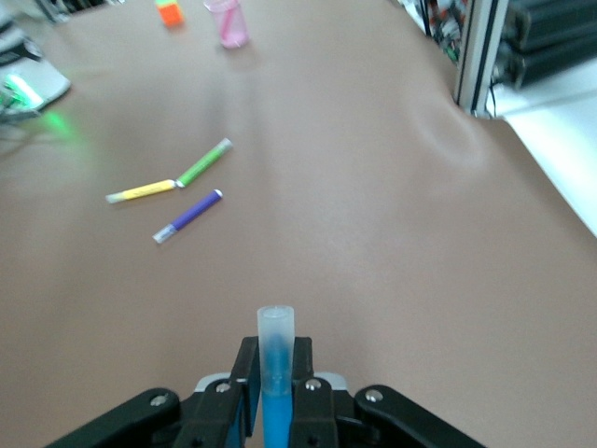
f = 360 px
> In this picture, how far from the camera is the blue marker @ (276,411) in inches?
5.4 in
> Find the depth of pixel (552,161). Measure in inches.
20.6 in
> So how far away from us is pixel (569,284) in this picture in inches?
16.3 in
> Report the depth value at pixel (331,88). Measure in inches.
29.8 in
> Verify: pixel (464,254) has smaller depth from the camera than pixel (10,168). Return a boolean.
true
> Camera-to-pixel (160,31) range in inches?
45.2 in
> Please determine how far apart pixel (388,266) and the blue marker @ (276,411) are. Measure in inches.
14.2 in
